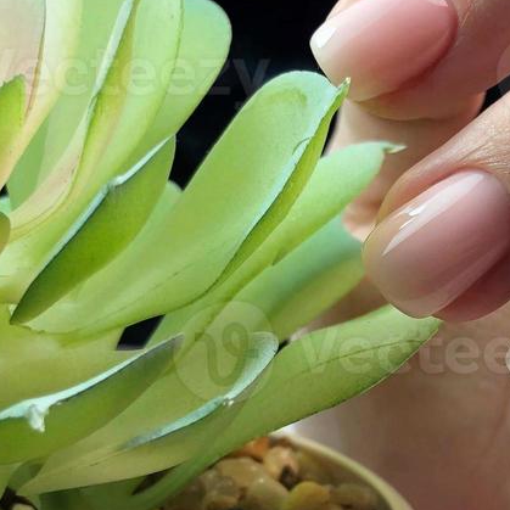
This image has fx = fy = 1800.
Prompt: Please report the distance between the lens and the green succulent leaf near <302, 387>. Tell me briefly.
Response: The green succulent leaf near <302, 387> lies at roughly 18.2 cm from the camera.

